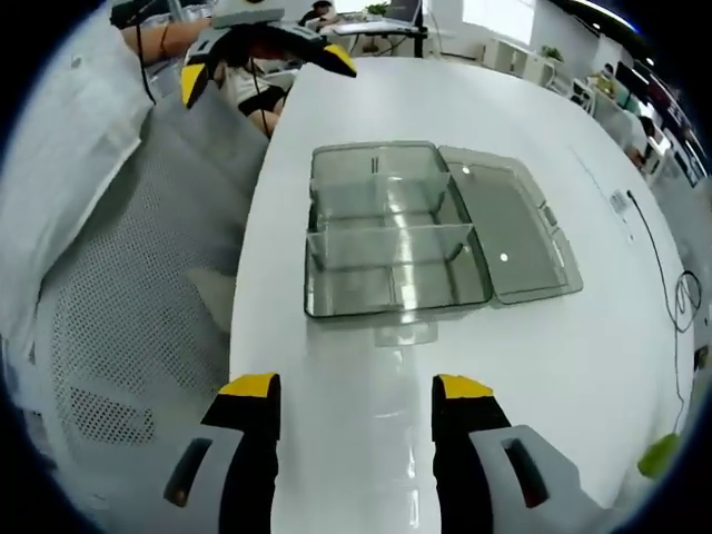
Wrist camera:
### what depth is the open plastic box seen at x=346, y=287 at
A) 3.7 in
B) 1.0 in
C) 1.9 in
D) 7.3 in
D)

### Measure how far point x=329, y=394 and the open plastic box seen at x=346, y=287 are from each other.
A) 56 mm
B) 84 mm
B)

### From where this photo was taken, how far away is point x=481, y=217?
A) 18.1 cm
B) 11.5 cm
A)

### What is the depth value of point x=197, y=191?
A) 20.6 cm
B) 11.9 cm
A)

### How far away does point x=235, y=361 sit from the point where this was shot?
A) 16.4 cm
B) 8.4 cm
A)

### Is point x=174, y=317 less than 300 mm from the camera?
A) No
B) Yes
B)

